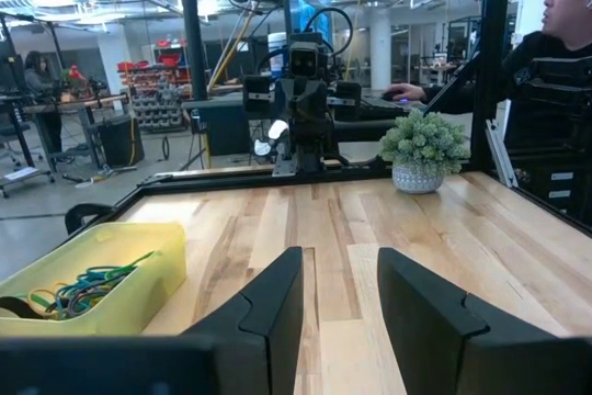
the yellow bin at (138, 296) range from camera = 292 millimeters.
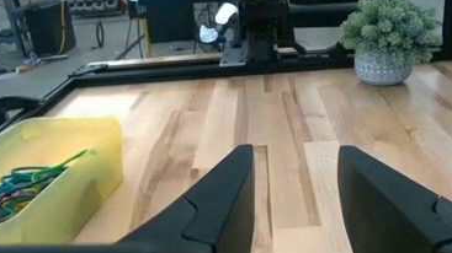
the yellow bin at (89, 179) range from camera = 312 millimeters.
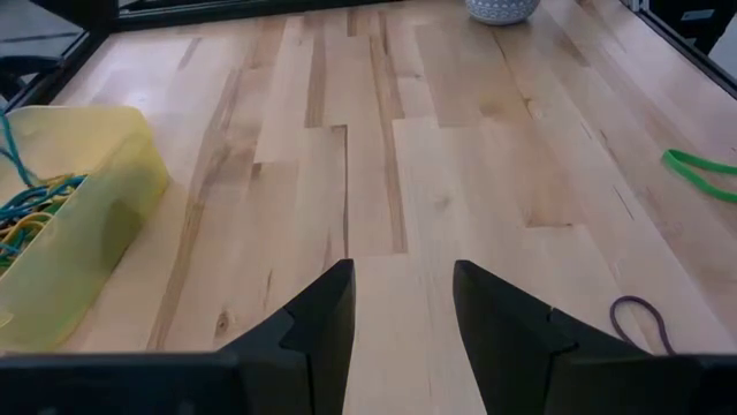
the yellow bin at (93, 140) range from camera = 326 millimeters.
